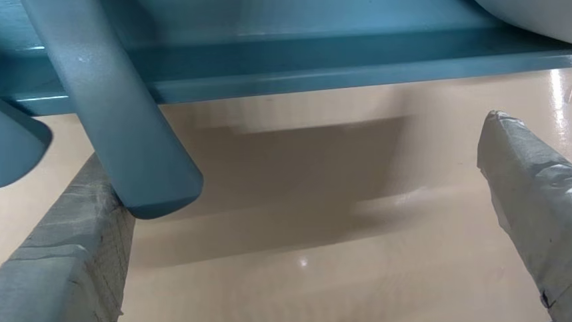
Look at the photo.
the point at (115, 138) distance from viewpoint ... 9.7 centimetres
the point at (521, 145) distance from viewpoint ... 10.7 centimetres
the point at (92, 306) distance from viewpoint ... 8.0 centimetres
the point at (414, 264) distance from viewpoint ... 22.3 centimetres
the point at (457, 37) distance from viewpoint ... 12.9 centimetres
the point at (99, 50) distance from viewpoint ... 9.1 centimetres
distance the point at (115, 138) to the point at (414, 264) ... 17.4 centimetres
